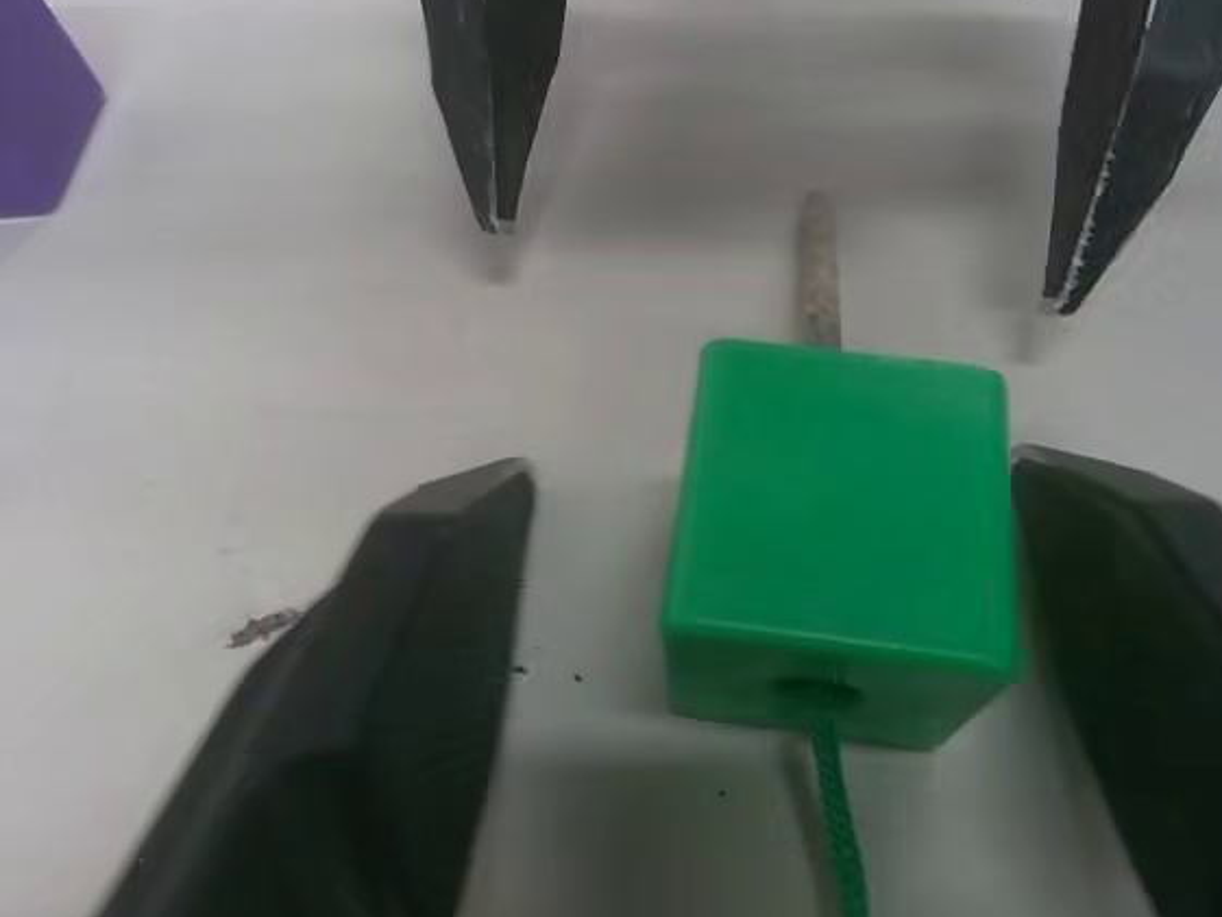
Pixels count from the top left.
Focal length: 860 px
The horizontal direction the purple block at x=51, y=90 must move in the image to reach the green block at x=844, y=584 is right.
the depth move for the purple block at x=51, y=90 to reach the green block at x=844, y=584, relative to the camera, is closer
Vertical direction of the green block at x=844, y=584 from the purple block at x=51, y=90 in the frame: down
